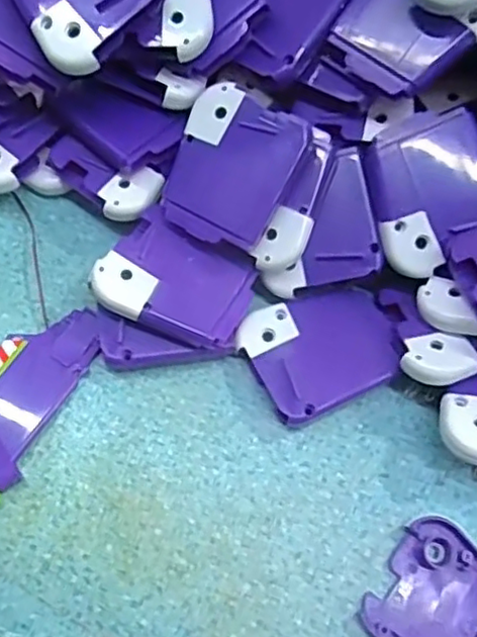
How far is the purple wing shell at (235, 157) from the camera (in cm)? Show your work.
Opposite edges: (261, 105), (193, 236)
Real size ~ 6.2 cm
Size in pixels = sqrt((261 - 193)**2 + (236 - 105)**2) = 148 px
Focal length ~ 660 px
Distance from the camera = focal length * real size / size in pixels = 660 * 6.2 / 148 = 27.6 cm
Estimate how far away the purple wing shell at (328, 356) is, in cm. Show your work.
Opposite edges: (258, 380), (385, 315)
Real size ~ 6.2 cm
Size in pixels = sqrt((385 - 258)**2 + (380 - 315)**2) = 143 px
Distance from the camera = focal length * real size / size in pixels = 660 * 6.2 / 143 = 28.6 cm
